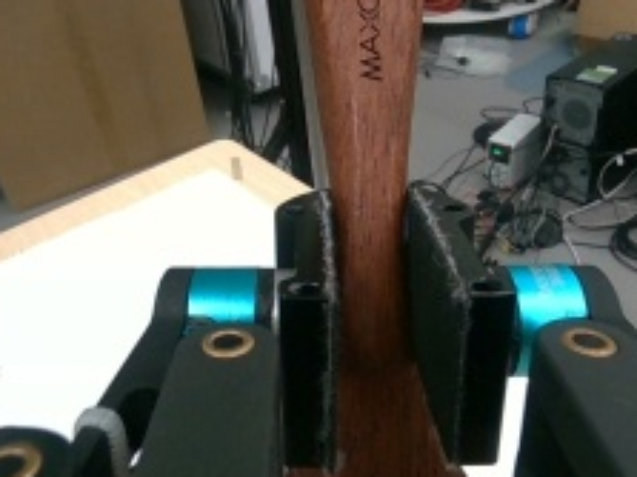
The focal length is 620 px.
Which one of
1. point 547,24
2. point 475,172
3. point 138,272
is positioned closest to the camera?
point 138,272

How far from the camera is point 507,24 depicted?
9.507 ft

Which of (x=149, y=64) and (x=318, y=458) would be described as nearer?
(x=318, y=458)

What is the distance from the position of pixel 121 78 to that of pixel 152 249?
156.3cm

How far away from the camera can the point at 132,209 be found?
767mm

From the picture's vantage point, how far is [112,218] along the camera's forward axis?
29.77 inches

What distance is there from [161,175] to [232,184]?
0.124 meters

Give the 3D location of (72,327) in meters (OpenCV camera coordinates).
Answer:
(-0.241, 0.087, 0.605)

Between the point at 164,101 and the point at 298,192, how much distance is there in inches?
61.70

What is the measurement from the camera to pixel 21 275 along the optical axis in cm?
68.1

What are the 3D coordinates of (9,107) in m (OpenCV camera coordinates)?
(-0.981, -0.418, 1.934)

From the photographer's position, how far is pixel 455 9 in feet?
9.281

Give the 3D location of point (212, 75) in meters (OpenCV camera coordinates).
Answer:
(-0.457, -0.704, 2.653)

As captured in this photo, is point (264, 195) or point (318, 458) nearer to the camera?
point (318, 458)

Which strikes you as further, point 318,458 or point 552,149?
point 552,149

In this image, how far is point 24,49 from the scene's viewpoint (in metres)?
1.872

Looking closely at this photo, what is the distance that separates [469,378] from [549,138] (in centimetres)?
179.3

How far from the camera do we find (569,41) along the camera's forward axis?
2.758m

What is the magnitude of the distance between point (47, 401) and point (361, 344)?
50.8cm

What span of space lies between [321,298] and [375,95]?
35 millimetres

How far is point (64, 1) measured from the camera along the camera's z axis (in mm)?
1861

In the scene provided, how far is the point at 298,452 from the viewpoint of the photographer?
80 millimetres

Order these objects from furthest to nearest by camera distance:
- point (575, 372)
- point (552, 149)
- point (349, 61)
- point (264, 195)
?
point (552, 149) > point (264, 195) > point (349, 61) > point (575, 372)
